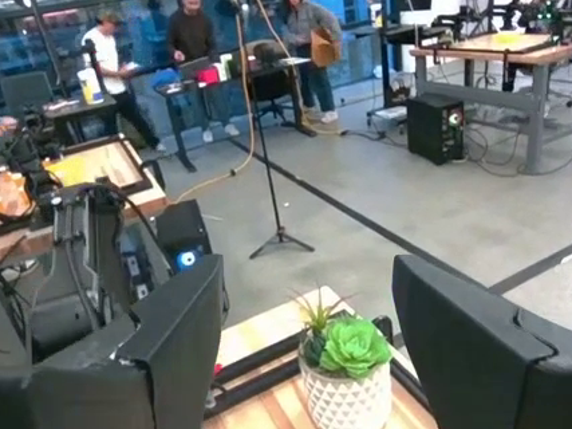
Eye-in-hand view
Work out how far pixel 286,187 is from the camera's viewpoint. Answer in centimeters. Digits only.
379.8
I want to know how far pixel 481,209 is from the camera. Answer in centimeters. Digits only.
292.0
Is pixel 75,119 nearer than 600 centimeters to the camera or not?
yes
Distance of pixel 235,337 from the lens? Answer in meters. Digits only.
0.884
